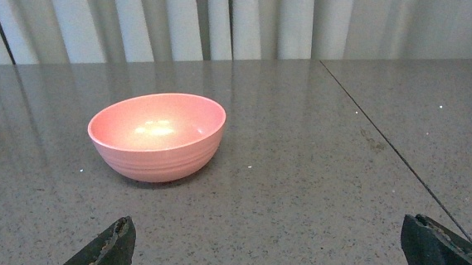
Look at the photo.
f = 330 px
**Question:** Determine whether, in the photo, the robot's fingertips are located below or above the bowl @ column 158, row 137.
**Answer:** below

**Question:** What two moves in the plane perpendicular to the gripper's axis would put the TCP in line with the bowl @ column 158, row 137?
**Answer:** 9.6 cm to the left, then 11.5 cm down

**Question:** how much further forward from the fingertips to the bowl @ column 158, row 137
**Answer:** 27.3 cm

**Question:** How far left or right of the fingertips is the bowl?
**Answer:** 9.6 cm to the left

